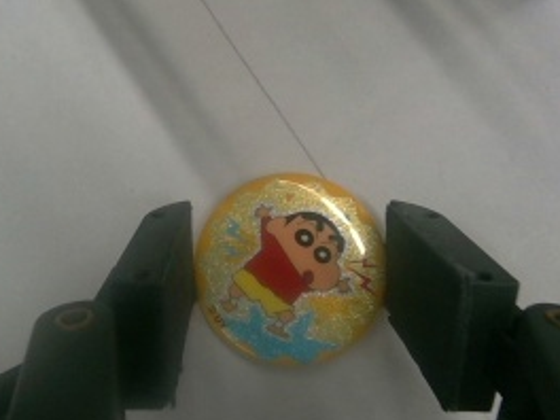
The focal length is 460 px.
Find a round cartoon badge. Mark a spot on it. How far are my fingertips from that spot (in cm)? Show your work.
Where the fingertips would meet: pixel (283, 238), depth: about 11.2 cm
Round cartoon badge: pixel (289, 257), depth: about 10.3 cm
Ahead = object depth - fingertip depth = 10.3 - 11.2 = -0.9 cm
Right of the fingertips: about 0.1 cm
Down from the fingertips: about 0.4 cm
Straight-line distance = sqrt(ahead^2 + right^2 + down^2) = sqrt((-0.9)^2 + 0.1^2 + 0.4^2) = 1.0 cm
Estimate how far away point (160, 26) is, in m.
0.123
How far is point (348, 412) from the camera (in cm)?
10.4
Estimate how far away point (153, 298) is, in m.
0.067
